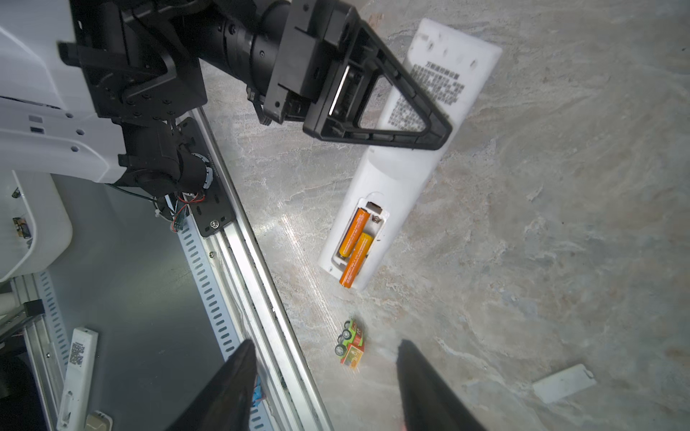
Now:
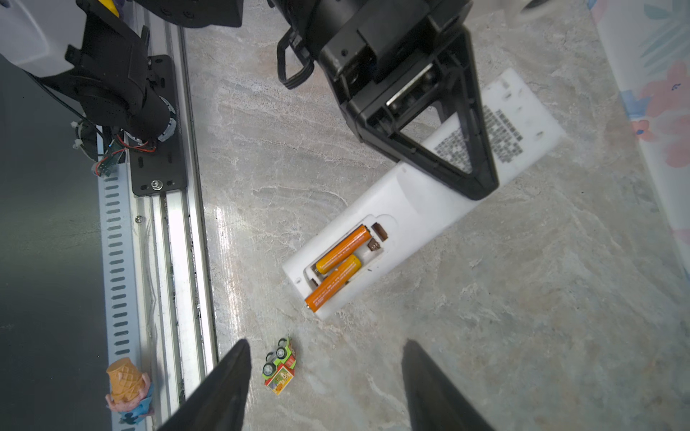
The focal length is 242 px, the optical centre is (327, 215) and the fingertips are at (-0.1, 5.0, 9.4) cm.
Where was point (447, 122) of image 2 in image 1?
[390, 95]
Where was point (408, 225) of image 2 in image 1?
[392, 193]
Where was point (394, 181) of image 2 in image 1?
[368, 164]
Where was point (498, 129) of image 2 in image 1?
[434, 78]
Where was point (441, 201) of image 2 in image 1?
[411, 162]
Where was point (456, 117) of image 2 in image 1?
[395, 88]
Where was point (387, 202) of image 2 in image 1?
[370, 182]
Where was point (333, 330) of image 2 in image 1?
[391, 304]
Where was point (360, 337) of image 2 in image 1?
[419, 305]
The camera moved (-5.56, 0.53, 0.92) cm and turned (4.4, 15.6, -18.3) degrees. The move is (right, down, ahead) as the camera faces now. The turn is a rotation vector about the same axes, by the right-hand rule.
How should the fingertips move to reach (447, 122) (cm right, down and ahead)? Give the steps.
Same point in image 1: (390, 95)
Lens distortion: small
With the camera's turn undone = (390, 95) rotated by (-4.4, -15.6, 18.3) degrees = (352, 136)
Disparity in x = 352 - 447 = -95 px
Pixels from centre = 352 - 327 = 25 px
Depth = (focal length * move right - pixels from centre * move ahead) / disparity = (242 * (-5.56) - 25 * 0.92) / (-95) = (-1345.52 - 23) / (-95) = -1368.52 / (-95) = 14.4 cm
Right of the camera ≈ 7.2 cm
Down from the camera ≈ -5.2 cm
Offset = (right, down, depth) - fingertips = (7.2, -5.2, 14.4) - (-0.1, 5.0, 9.4) = (7.3, -10.2, 5.0) cm
If I closed now, would that point be between the fingertips? no
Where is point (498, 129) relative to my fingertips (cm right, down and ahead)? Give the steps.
Same point in image 1: (434, 78)
Lens distortion: small
With the camera's turn undone = (434, 78) rotated by (-4.4, -15.6, 18.3) degrees = (390, 138)
Disparity in x = 390 - 498 = -108 px
Pixels from centre = 390 - 327 = 63 px
Depth = (focal length * move right - pixels from centre * move ahead) / disparity = (242 * (-5.56) - 63 * 0.92) / (-108) = (-1345.52 - 57.96) / (-108) = -1403.48 / (-108) = 13.0 cm
Right of the camera ≈ 9.3 cm
Down from the camera ≈ -4.4 cm
Offset = (right, down, depth) - fingertips = (9.3, -4.4, 13.0) - (-0.1, 5.0, 9.4) = (9.4, -9.4, 3.6) cm
If I closed now, would that point be between the fingertips? no
